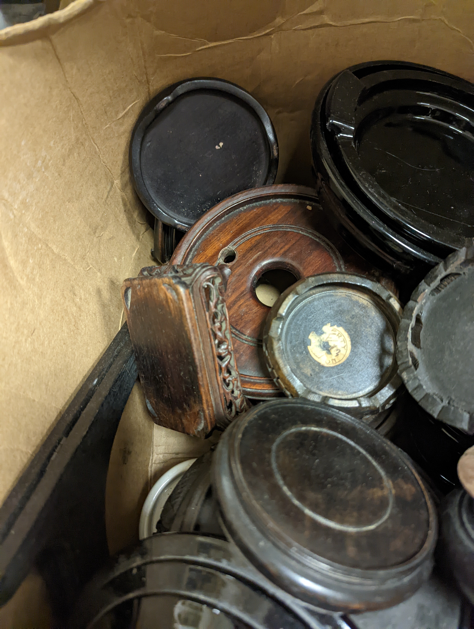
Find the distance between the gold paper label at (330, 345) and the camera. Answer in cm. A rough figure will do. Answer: The camera is 26 centimeters from the gold paper label at (330, 345).
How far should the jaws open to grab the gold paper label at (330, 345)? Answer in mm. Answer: Something like 25 millimeters.
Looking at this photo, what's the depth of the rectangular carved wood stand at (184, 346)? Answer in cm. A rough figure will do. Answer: 21 centimeters.
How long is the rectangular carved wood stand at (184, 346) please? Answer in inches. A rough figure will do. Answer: My estimate is 3 inches.
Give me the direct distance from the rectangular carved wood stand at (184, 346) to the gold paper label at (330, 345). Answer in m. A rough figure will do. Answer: It's about 0.10 meters.
